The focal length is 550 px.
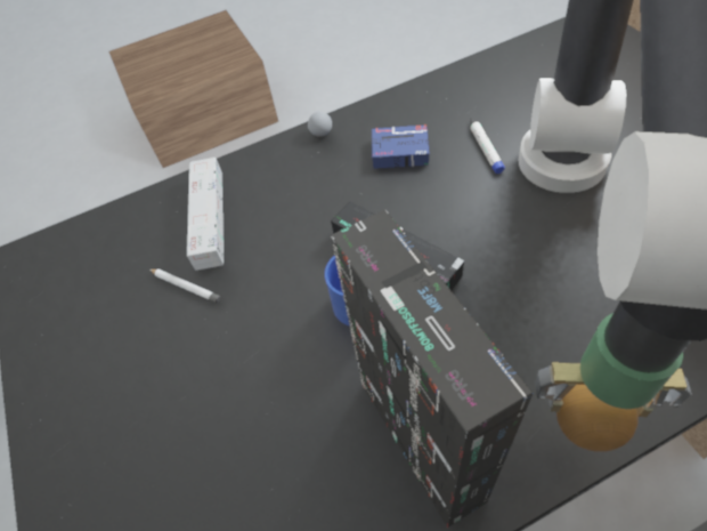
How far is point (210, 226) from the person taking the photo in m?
0.83

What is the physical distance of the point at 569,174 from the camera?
2.705ft

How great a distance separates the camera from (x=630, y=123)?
92.3 cm

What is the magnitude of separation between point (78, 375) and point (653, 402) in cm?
69.6

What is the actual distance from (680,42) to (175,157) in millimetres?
2210

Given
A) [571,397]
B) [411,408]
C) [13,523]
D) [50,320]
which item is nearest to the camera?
[411,408]

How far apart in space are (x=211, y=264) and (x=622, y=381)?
58.7 cm

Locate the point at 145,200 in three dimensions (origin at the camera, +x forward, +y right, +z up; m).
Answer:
(0.932, -0.355, 0.111)

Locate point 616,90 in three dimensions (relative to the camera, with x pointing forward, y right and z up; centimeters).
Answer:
(75.9, 36.2, 24.1)

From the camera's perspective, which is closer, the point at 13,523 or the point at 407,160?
the point at 407,160

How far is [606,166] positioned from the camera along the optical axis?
2.726ft

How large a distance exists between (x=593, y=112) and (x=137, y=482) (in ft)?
2.50

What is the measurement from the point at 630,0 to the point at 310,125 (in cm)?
50.6

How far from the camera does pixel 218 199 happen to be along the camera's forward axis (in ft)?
2.90

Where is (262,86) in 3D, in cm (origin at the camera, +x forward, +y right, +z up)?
(226.0, -37.5, 73.8)

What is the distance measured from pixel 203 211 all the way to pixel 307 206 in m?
0.16

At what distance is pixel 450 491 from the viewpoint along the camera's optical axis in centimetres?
48.2

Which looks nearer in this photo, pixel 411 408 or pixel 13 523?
pixel 411 408

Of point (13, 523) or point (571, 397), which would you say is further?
point (13, 523)

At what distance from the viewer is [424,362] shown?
0.38m

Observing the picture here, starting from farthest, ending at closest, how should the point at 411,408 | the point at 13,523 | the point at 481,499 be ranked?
the point at 13,523, the point at 481,499, the point at 411,408

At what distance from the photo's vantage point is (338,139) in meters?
0.97

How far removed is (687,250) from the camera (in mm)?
290
